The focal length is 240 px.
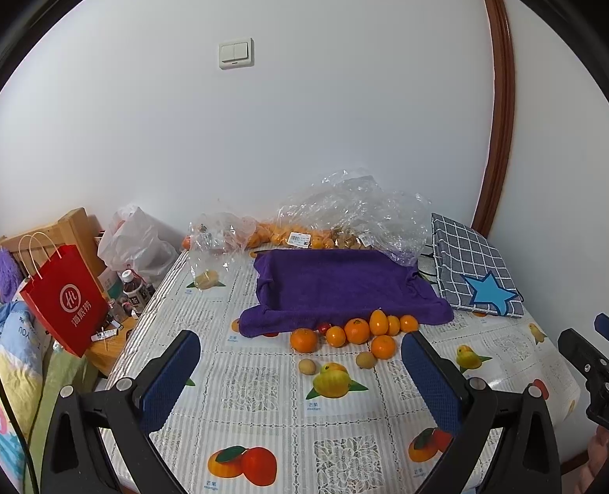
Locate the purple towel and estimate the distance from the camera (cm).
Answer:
[336, 283], 50.2 cm

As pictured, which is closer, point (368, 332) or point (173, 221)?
point (368, 332)

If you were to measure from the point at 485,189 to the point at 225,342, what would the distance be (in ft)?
2.912

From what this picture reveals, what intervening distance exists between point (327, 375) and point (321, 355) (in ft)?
0.130

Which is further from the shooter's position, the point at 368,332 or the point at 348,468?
the point at 368,332

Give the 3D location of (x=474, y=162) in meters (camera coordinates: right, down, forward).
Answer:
(0.566, -0.293, 0.622)

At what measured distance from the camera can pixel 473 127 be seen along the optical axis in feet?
1.834

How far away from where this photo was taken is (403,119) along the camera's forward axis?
1.874 ft

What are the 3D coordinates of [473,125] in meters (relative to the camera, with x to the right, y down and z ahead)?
(0.538, -0.402, 0.555)

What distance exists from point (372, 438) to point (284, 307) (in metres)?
0.275

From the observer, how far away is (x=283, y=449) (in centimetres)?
21.0

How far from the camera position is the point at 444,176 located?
654mm

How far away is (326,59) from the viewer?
48.6cm

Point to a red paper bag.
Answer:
(64, 297)

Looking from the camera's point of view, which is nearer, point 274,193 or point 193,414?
point 193,414

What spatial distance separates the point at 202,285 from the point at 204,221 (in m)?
0.187

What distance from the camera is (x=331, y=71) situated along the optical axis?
0.503 metres

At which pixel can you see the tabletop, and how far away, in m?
(266, 383), 0.293 m

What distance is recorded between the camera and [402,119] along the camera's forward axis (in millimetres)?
570

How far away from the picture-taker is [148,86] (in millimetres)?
469
